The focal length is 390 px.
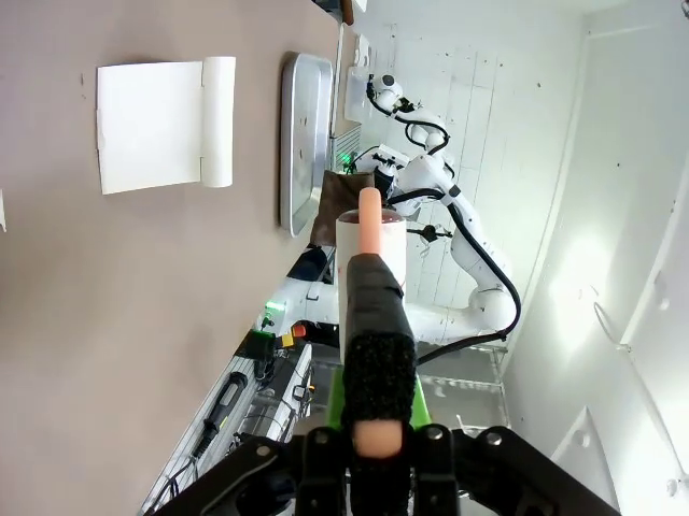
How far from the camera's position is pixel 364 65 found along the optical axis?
2287 mm

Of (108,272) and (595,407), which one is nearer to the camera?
(108,272)

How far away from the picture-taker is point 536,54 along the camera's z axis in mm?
3046

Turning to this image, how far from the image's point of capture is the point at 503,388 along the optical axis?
3.827 meters

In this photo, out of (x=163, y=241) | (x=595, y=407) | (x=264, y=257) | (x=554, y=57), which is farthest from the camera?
(x=554, y=57)

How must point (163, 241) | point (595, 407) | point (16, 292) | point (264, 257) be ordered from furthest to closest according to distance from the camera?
point (595, 407) > point (264, 257) > point (163, 241) > point (16, 292)

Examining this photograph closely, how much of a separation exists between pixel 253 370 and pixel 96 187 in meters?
0.961

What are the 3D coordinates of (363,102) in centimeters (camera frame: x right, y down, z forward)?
(10.6, -90.1, 205.8)

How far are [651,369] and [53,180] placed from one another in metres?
2.544

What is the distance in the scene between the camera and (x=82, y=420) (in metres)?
0.263

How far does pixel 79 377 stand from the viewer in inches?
10.30

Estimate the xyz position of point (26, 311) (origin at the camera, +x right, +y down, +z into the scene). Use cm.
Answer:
(-21.7, 3.2, 20.3)

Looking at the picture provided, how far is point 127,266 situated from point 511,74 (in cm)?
382.5

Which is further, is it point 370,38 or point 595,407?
point 370,38

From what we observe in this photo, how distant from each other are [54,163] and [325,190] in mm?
572

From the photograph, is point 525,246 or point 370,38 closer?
point 370,38

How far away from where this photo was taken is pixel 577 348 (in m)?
2.651

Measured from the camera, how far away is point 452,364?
4.145m

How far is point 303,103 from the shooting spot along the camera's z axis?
76.0 centimetres

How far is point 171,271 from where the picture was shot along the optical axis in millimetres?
399

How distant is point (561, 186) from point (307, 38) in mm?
3477

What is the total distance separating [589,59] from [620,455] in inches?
130.43

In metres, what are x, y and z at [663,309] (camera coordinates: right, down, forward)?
(1.819, 0.257, 1.688)
